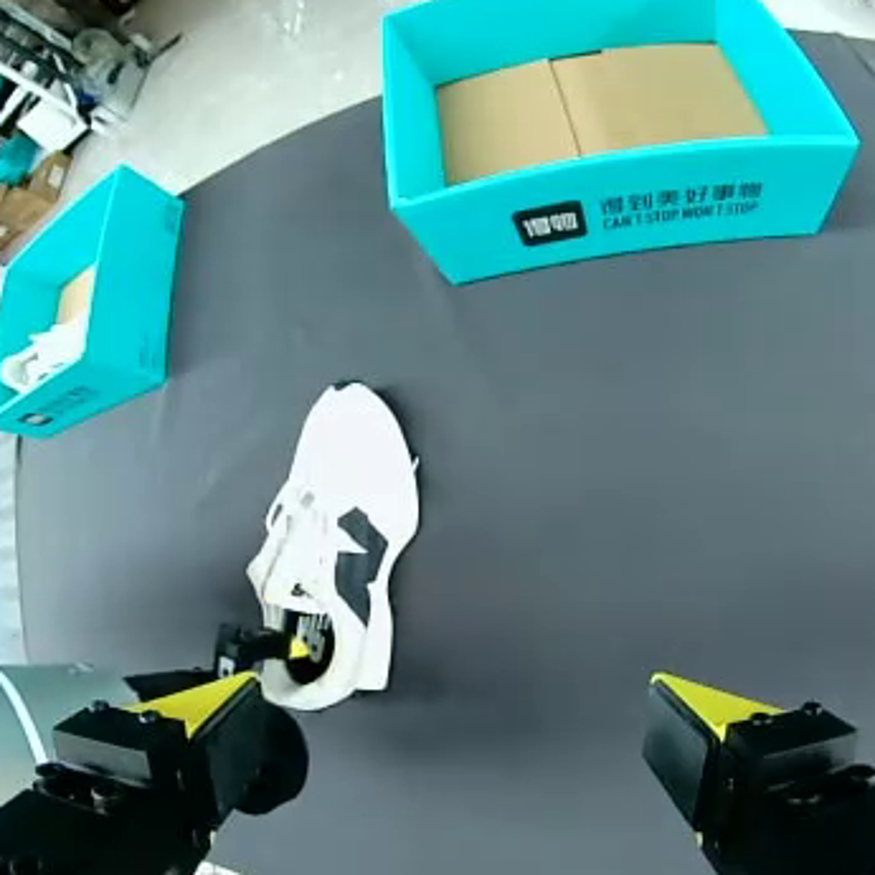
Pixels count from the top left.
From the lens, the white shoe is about 0.436 metres away.
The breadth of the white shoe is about 0.116 metres.
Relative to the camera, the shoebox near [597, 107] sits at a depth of 0.450 metres.
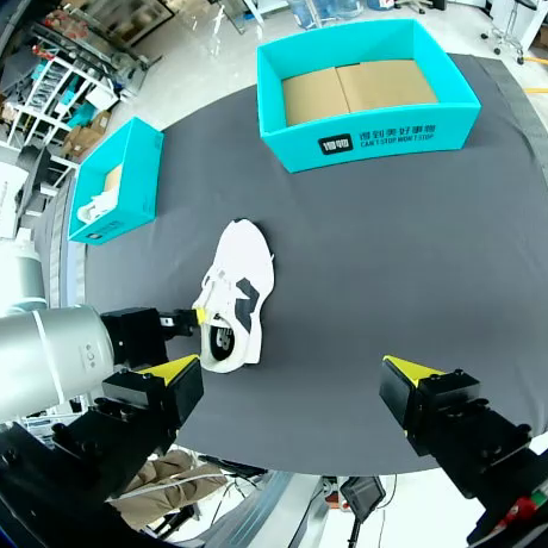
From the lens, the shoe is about 0.432 metres away.
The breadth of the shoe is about 0.117 metres.
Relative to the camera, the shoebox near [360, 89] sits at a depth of 0.449 metres.
